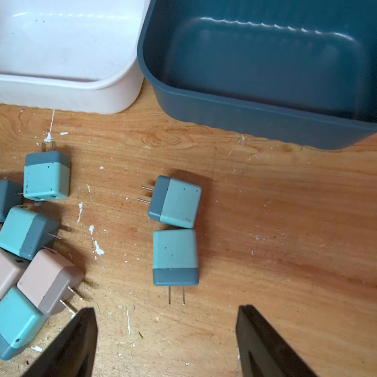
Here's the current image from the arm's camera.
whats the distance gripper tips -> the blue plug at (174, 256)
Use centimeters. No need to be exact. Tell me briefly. The blue plug at (174, 256) sits 11 centimeters from the gripper's fingertips.
